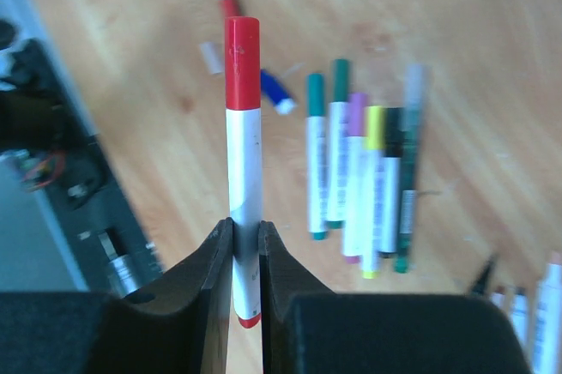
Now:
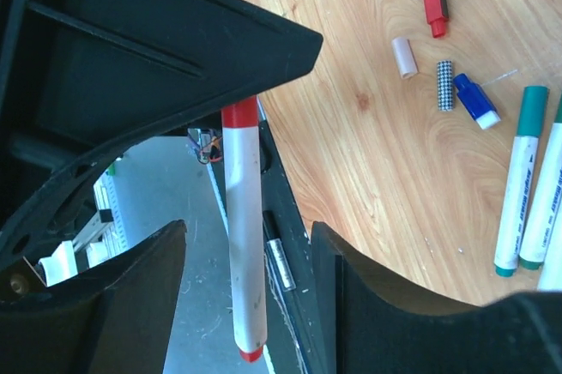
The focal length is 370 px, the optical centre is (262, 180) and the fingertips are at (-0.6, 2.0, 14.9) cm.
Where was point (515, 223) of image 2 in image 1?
[318, 191]
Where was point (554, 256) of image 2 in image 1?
[350, 213]
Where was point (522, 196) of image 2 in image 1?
[319, 167]
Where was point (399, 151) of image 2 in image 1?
[222, 145]
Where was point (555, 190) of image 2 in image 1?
[340, 158]
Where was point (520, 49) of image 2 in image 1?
[300, 45]
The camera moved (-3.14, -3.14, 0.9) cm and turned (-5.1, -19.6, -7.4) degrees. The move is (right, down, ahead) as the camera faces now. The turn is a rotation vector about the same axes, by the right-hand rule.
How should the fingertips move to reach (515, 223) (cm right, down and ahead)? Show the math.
Match in image 1: (318, 191)
Lens distortion: small
With the camera's turn undone = (318, 191) rotated by (5.1, 19.6, 7.4) degrees = (460, 174)
Parallax in x = 460 − 515 = -55 px
Pixels from centre = 460 − 262 = 198 px
Depth = (focal length × move right − pixels from centre × move ahead) ÷ parallax = (370 × (-3.14) − 198 × 0.9) ÷ (-55) = (-1161.8 − 178.2) ÷ (-55) = -1340 ÷ (-55) = 24.4 cm
Right of the camera ≈ 16.9 cm
Down from the camera ≈ 2.9 cm
Offset = (right, down, depth) − fingertips = (16.9, 2.9, 24.4) − (-0.6, 2.0, 14.9) = (17.5, 0.9, 9.5) cm
Would the fingertips close on that exact spot? no
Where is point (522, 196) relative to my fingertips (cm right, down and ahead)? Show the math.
Match in image 1: (319, 167)
Lens distortion: small
With the camera's turn undone = (319, 167) rotated by (5.1, 19.6, 7.4) degrees = (466, 147)
Parallax in x = 466 − 522 = -56 px
Pixels from centre = 466 − 262 = 204 px
Depth = (focal length × move right − pixels from centre × move ahead) ÷ parallax = (370 × (-3.14) − 204 × 0.9) ÷ (-56) = (-1161.8 − 183.6) ÷ (-56) = -1345.4 ÷ (-56) = 24.0 cm
Right of the camera ≈ 17.1 cm
Down from the camera ≈ 1.0 cm
Offset = (right, down, depth) − fingertips = (17.1, 1.0, 24.0) − (-0.6, 2.0, 14.9) = (17.7, -1.0, 9.1) cm
Would the fingertips close on that exact spot? no
